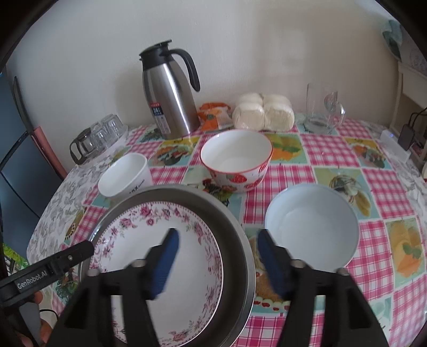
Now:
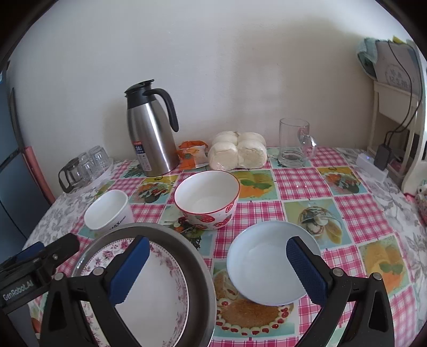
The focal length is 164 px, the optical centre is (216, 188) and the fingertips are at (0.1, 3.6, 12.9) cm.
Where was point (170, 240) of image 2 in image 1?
[199, 203]
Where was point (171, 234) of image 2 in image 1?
[201, 195]
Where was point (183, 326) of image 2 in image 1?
[216, 303]
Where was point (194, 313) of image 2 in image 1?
[228, 287]
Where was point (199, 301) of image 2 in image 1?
[232, 273]
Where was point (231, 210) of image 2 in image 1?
[264, 170]
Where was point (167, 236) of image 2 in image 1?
[196, 199]
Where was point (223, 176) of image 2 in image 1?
[253, 135]
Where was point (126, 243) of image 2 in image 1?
[147, 208]
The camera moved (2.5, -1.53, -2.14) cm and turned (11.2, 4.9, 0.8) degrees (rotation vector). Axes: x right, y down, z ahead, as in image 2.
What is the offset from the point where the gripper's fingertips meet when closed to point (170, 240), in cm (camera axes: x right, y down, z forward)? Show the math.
Same point in image 1: (199, 203)
Lens distortion: too large to triangulate
Depth by eye ≈ 20.3 cm
Right of the camera ≈ -6.1 cm
Down from the camera ≈ 7.0 cm
Offset = (right, down, depth) - fingertips = (-6.1, 7.0, 20.3) - (0.1, 3.6, 12.9) = (-6.2, 3.4, 7.4) cm
Is that point where the fingertips would close? no
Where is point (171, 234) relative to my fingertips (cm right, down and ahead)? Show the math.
Same point in image 1: (201, 195)
Lens distortion: too large to triangulate
Depth by eye ≈ 20.7 cm
Right of the camera ≈ -6.0 cm
Down from the camera ≈ 6.1 cm
Offset = (right, down, depth) - fingertips = (-6.0, 6.1, 20.7) - (0.1, 3.6, 12.9) = (-6.1, 2.5, 7.8) cm
Is that point where the fingertips would close? no
